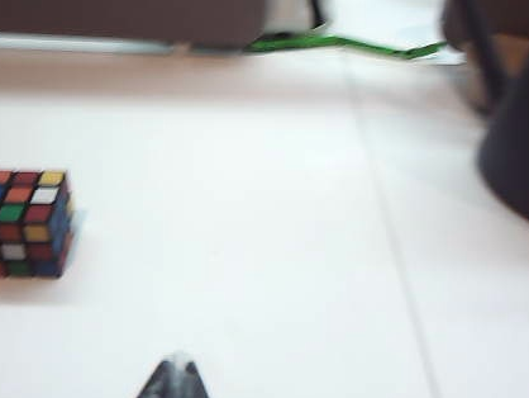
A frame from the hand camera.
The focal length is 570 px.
Operator: Give the lateral move that would center the gripper on the cube.
[A] 14.2 centimeters left
[B] 14.2 centimeters right
Robot: A
Operator: What distance separates the cube from the camera?
[A] 39.7 centimeters
[B] 76.0 centimeters
Robot: A
